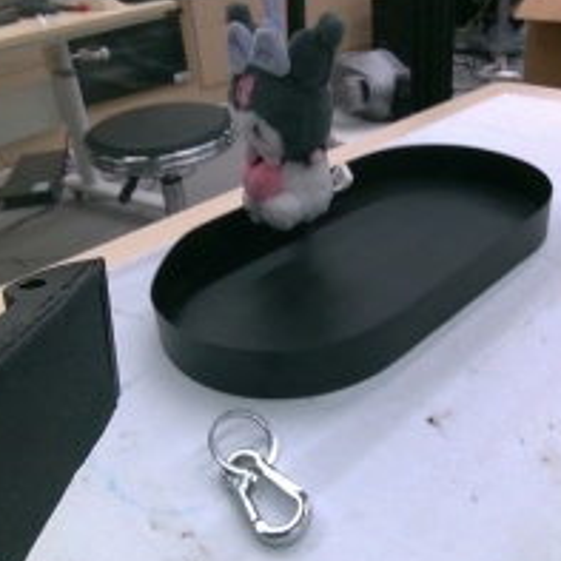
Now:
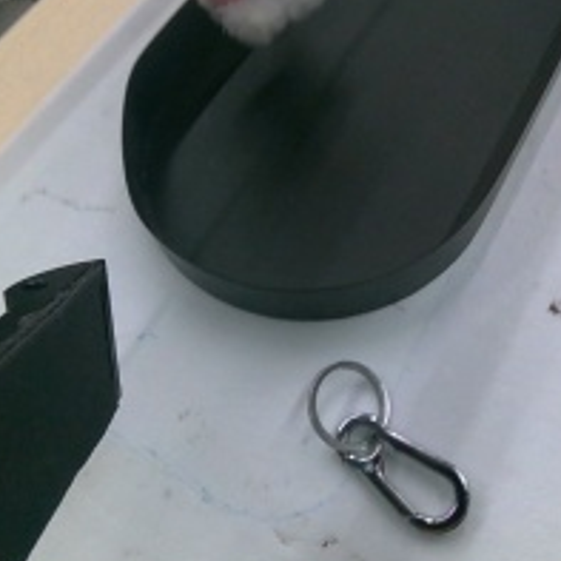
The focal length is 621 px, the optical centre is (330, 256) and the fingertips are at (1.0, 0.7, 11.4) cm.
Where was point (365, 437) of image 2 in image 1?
[245, 468]
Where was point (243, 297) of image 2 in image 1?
[201, 362]
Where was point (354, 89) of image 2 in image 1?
[333, 276]
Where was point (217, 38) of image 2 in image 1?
[253, 232]
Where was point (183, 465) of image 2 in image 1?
[106, 464]
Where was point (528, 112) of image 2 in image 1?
[455, 303]
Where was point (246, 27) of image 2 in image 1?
[278, 212]
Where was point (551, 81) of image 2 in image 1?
[481, 292]
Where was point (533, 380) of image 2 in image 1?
[397, 461]
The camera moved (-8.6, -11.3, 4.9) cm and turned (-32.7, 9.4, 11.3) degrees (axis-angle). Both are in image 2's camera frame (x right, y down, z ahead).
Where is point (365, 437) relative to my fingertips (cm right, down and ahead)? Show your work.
Same point in image 1: (245, 468)
Lens distortion: small
Without the rotation = (245, 468) rotated by (32.7, -9.4, -11.3) degrees = (149, 129)
Shift in y = 129 - 437 = -308 px
Pixels from centre = 129 - 256 = -127 px
Depth = (focal length * move down - pixels from centre * move ahead) / shift = (621 * (-11.3) - (-127) * 4.9) / (-308) = (-7017.3 - (-622.3)) / (-308) = -6395 / (-308) = 20.8 cm
Right of the camera = (x - centre x) * depth / focal length = (365 - 330) * 20.8 / 621 = 1.2 cm
Down from the camera = (y - centre y) * depth / focal length = (437 - 256) * 20.8 / 621 = 6.1 cm
Offset = (right, down, depth) - fingertips = (1.2, 6.1, 20.8) - (1.0, 0.7, 11.4) = (0.2, 5.4, 9.4) cm
Between the fingers? no
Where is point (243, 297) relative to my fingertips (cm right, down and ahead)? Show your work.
Same point in image 1: (201, 362)
Lens distortion: small
Without the rotation = (201, 362) rotated by (32.7, -9.4, -11.3) degrees = (65, 29)
Shift in y = 29 - 297 = -268 px
Pixels from centre = 29 - 256 = -227 px
Depth = (focal length * move down - pixels from centre * move ahead) / shift = (621 * (-11.3) - (-227) * 4.9) / (-268) = (-7017.3 - (-1112.3)) / (-268) = -5905 / (-268) = 22.0 cm
Right of the camera = (x - centre x) * depth / focal length = (243 - 330) * 22.0 / 621 = -3.1 cm
Down from the camera = (y - centre y) * depth / focal length = (297 - 256) * 22.0 / 621 = 1.5 cm
Offset = (right, down, depth) - fingertips = (-3.1, 1.5, 22.0) - (1.0, 0.7, 11.4) = (-4.1, 0.8, 10.6) cm
Between the fingers? no
